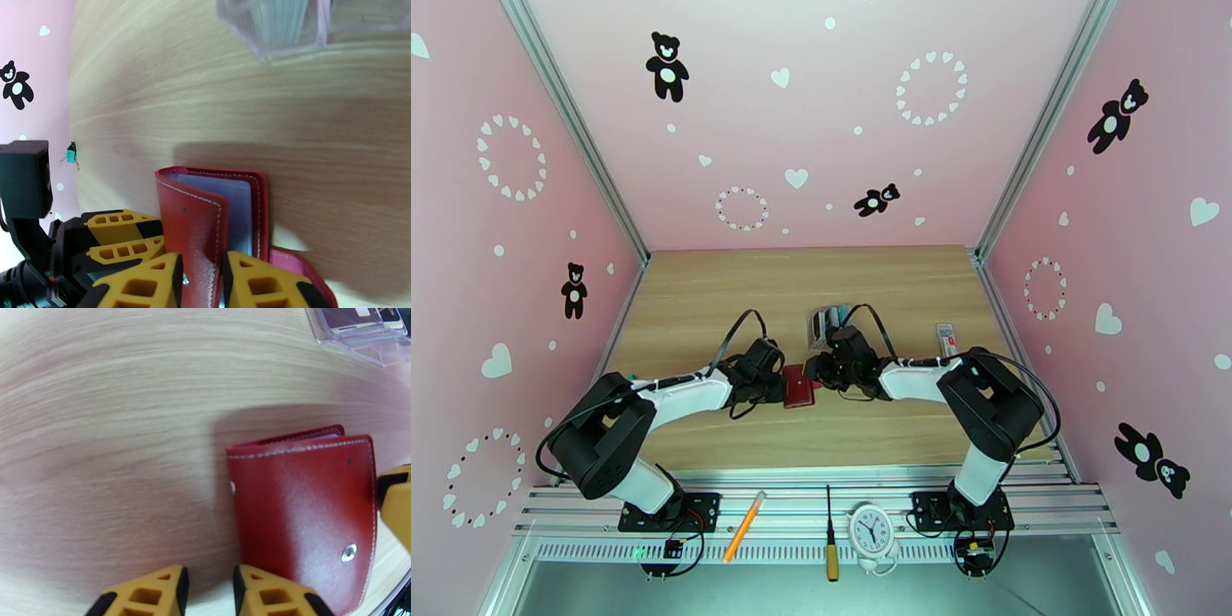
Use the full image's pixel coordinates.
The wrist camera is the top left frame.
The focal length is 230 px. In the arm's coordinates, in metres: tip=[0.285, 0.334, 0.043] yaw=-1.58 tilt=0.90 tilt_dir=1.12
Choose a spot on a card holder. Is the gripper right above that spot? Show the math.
Card holder: pixel (192, 221)
Where the gripper would land: (215, 256)
Offset right in the picture: about -0.016 m
Offset up in the picture: about 0.012 m
Picture right, in the arm's axes = (cos(yaw), sin(yaw)) = (cos(-1.58), sin(-1.58)) = (-0.009, -1.000)
Picture up, in the arm's axes = (-sin(yaw), cos(yaw)) = (1.000, -0.009)
Move = offset right * picture right + offset up * picture up = -0.016 * (-0.009, -1.000) + 0.012 * (1.000, -0.009) = (0.012, 0.016) m
New position = tip + move = (0.285, 0.334) + (0.012, 0.016) = (0.297, 0.350) m
Length of the move = sqrt(0.012^2 + 0.016^2) = 0.02000 m
Lined up (within 0.02 m)? 0.02000 >= 0.02, so no
